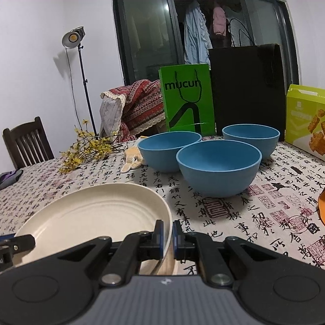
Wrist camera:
<question>Report the point-to-point distance between the snack box @ (x=314, y=122) and the cream plate @ (x=96, y=215). Use a full sentence.</question>
<answer>The Euclidean distance from the snack box @ (x=314, y=122) to the cream plate @ (x=96, y=215) measures 558 millimetres.</answer>
<question>Is it the cream plate @ (x=96, y=215) or the snack box @ (x=314, y=122) that's farther from the camera? Use a full sentence.</question>
<answer>When the cream plate @ (x=96, y=215) and the snack box @ (x=314, y=122) are compared by camera distance, the farther is the snack box.</answer>
<question>What depth does the camera see the surface at (x=234, y=89) at? Use a full sentence.</question>
<answer>The surface at (x=234, y=89) appears at a camera distance of 569 millimetres.</answer>
<question>what is distance of the surface at (x=255, y=206) to the camera
Tell me briefly.</question>
<answer>The scene depth at the surface at (x=255, y=206) is 272 millimetres.</answer>
<question>The surface at (x=149, y=140) and the surface at (x=314, y=177): which of them is farther from the lens? Use a full sentence.</question>
<answer>In terms of distance to the camera, between the surface at (x=149, y=140) and the surface at (x=314, y=177) the larger belongs to the surface at (x=149, y=140).</answer>
<question>The surface at (x=75, y=85) is how far from the camera? Use a full sentence.</question>
<answer>The picture puts the surface at (x=75, y=85) at a depth of 1621 millimetres.</answer>
